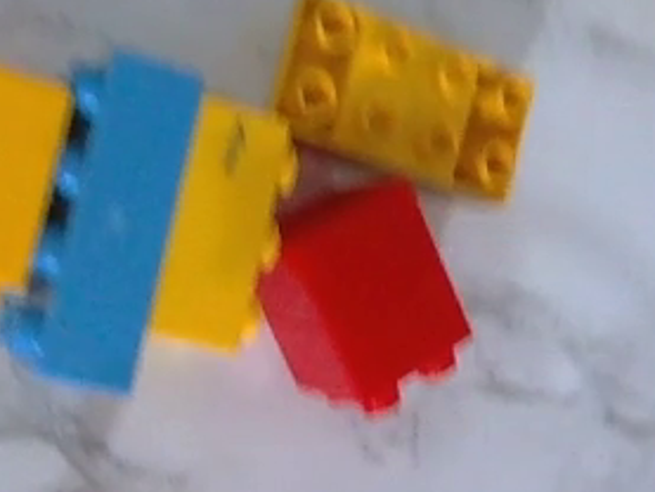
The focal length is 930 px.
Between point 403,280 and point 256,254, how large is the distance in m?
0.033

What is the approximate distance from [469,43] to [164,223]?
0.354 feet

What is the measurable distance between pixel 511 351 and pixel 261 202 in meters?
0.097

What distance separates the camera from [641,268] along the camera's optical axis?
27.0 cm

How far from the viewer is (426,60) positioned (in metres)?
0.215

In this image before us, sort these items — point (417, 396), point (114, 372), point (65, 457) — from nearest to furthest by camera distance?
point (114, 372) → point (65, 457) → point (417, 396)

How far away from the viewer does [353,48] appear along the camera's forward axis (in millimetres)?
208

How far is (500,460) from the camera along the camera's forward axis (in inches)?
9.77

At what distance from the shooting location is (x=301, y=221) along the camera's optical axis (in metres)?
0.200

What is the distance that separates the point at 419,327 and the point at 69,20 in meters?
0.101

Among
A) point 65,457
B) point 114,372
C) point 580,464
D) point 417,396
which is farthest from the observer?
point 580,464

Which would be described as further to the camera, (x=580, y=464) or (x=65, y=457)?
(x=580, y=464)

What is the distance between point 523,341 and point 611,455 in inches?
1.71

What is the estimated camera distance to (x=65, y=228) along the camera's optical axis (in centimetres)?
17.0

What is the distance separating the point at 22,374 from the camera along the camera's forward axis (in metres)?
0.192

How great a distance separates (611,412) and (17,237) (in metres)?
0.175

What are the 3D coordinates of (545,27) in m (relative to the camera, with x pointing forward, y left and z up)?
(0.256, -0.056, 0.058)

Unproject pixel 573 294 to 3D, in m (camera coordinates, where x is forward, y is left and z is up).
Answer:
(0.260, -0.065, -0.013)

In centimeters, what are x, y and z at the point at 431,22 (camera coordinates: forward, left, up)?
(24.0, -2.5, 5.6)

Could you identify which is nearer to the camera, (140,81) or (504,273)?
(140,81)

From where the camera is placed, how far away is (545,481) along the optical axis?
255 mm

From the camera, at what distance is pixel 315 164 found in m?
0.224

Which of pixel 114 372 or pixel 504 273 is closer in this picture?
pixel 114 372
